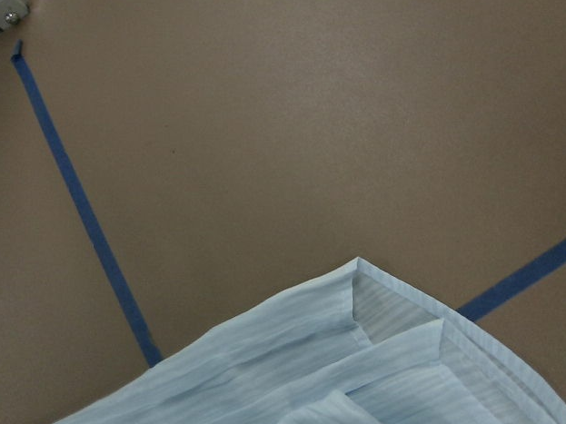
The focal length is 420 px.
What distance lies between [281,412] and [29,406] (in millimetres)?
164

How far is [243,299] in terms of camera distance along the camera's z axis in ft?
0.833

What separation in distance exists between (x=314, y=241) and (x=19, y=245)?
0.694ft

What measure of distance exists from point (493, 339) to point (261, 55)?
22.9cm

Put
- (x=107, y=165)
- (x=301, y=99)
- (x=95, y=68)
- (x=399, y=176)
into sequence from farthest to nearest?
(x=95, y=68) → (x=107, y=165) → (x=301, y=99) → (x=399, y=176)

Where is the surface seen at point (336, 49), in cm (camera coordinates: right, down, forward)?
(3.6, -11.0, 28.3)

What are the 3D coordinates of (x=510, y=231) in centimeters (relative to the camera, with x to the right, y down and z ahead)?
(12.4, 1.0, 22.9)

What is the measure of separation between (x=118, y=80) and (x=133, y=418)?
9.24 inches

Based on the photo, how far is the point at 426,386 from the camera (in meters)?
0.214

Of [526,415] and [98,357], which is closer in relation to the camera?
[526,415]

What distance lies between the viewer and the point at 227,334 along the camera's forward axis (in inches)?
9.67

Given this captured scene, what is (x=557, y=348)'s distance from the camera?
0.209 metres

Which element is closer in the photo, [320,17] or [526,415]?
[526,415]

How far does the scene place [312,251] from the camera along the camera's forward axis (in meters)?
0.252

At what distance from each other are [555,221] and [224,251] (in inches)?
7.43

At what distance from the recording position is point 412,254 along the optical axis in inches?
9.36

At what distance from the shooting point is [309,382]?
230 mm

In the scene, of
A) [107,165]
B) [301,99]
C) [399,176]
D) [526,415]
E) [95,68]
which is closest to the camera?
[526,415]

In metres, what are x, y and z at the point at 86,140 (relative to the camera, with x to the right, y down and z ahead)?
(-0.144, -0.053, 0.311)

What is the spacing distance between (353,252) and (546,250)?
102 mm

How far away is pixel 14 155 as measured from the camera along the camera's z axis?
32.2cm

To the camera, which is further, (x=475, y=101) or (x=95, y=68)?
(x=95, y=68)

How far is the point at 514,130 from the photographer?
24.2cm
